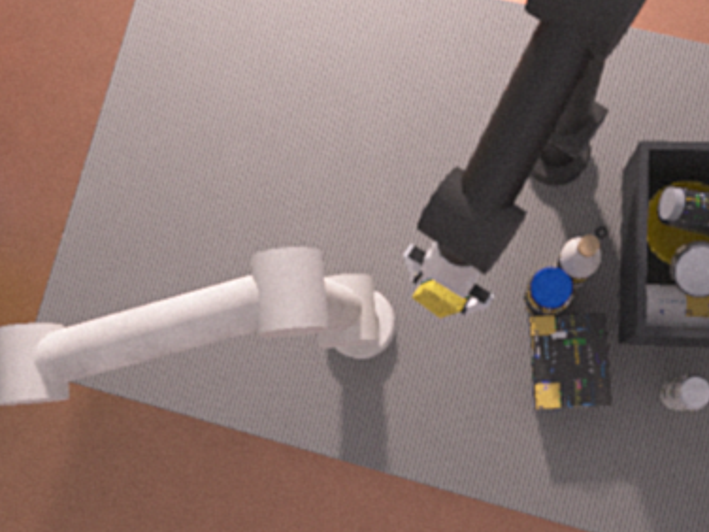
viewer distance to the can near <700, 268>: 1.37 m.
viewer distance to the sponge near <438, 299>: 1.28 m.
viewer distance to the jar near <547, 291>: 1.37 m.
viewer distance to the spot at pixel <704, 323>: 1.41 m.
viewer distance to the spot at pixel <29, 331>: 1.19 m.
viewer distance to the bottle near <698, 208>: 1.33 m.
